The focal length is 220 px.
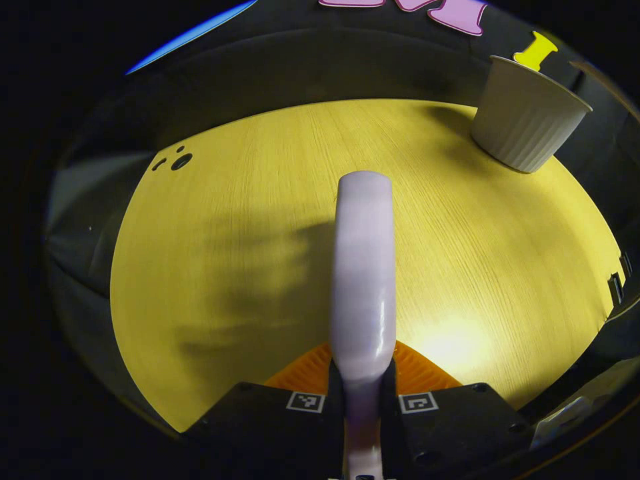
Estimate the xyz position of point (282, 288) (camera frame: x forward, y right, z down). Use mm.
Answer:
(198, -37, 52)

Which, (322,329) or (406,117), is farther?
(406,117)

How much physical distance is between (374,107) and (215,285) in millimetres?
444

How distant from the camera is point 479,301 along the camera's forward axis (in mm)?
161

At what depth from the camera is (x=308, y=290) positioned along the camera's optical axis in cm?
19.3

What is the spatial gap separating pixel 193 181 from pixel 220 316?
0.800 feet

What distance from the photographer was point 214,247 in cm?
22.8

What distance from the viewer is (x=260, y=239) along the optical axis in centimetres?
22.7

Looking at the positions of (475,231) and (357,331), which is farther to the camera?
(475,231)

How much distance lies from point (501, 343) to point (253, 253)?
11.25 inches

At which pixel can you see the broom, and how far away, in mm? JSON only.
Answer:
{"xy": [363, 267], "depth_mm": 105}

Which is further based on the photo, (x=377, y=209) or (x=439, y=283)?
(x=439, y=283)

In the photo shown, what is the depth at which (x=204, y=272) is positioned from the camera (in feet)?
0.704

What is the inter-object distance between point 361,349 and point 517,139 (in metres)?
0.390

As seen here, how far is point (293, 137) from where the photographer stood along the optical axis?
12.31 inches

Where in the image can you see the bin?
(527, 113)

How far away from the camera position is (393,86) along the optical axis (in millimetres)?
338

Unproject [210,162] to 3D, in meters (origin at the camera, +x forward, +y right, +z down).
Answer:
(0.311, -0.195, -0.149)

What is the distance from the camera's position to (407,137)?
287mm
